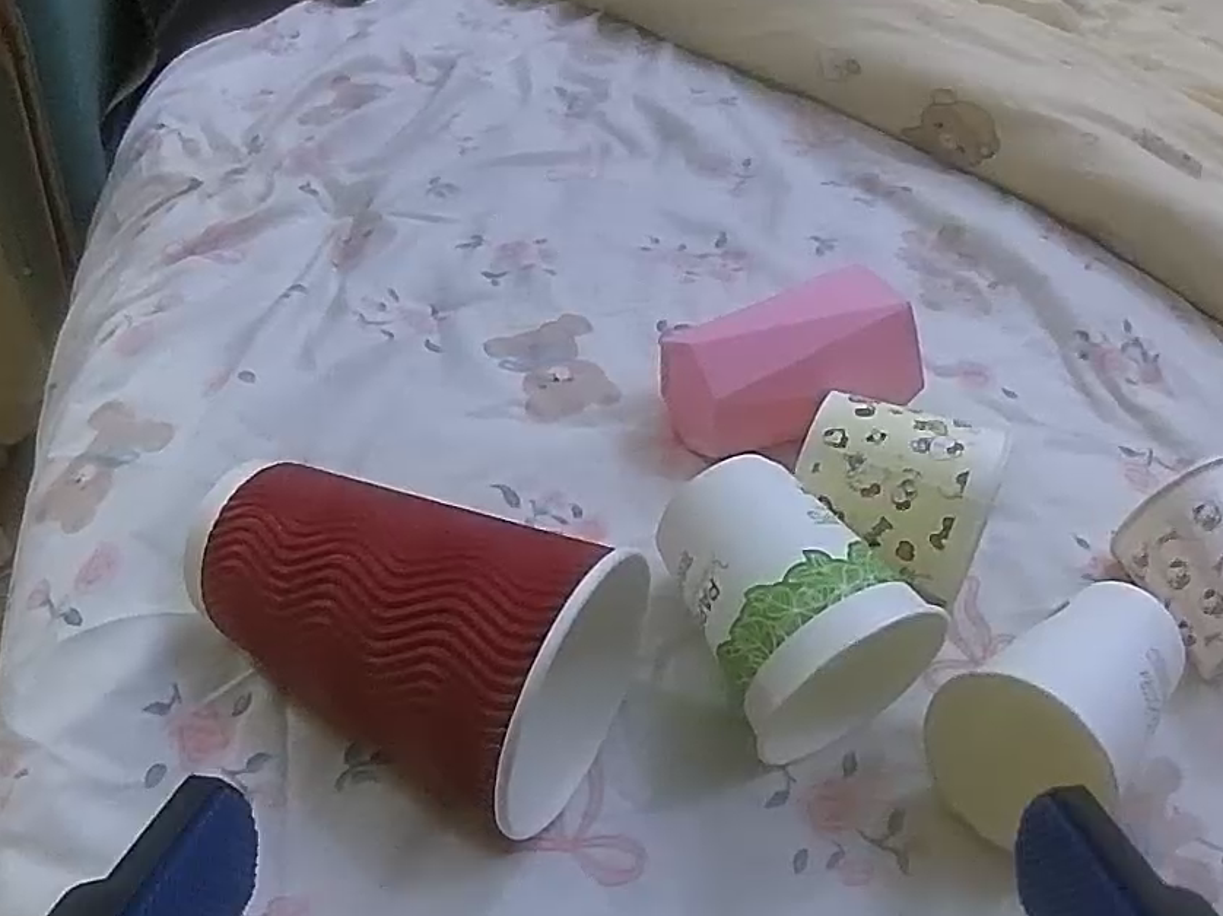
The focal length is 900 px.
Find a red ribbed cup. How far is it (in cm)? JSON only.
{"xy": [396, 613], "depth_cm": 22.2}
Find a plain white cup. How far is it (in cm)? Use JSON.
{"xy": [1069, 705], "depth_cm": 22.9}
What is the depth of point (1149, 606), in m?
0.270
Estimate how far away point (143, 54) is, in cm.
47.6
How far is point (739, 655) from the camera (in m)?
0.259
